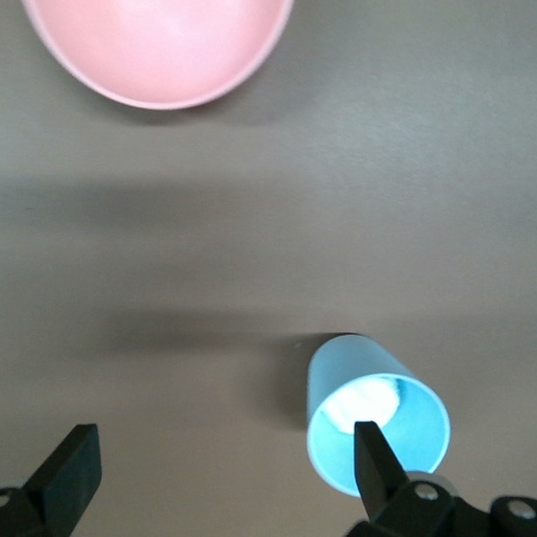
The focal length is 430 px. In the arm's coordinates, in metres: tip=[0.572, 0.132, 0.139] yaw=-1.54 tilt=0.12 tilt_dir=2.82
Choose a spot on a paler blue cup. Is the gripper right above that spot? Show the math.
Paler blue cup: at (413, 427)
Where the gripper would land: (247, 310)
Error right in the image ≈ 0.104 m
Error up in the image ≈ -0.061 m
Image right, in the arm's axes = (cos(yaw), sin(yaw)) = (cos(-1.54), sin(-1.54)) = (0.031, -1.000)
Image up, in the arm's axes = (-sin(yaw), cos(yaw)) = (1.000, 0.031)
Move = error right · image right + error up · image up = 0.104 · (0.031, -1.000) + (-0.061) · (1.000, 0.031) = (-0.058, -0.106) m
New position = tip + move = (0.572, 0.132) + (-0.058, -0.106) = (0.514, 0.026) m
Length of the move = √((-0.058)² + (-0.106)²) = 0.121 m
Lined up (within 0.02 m)? 0.121 ≥ 0.02, so no
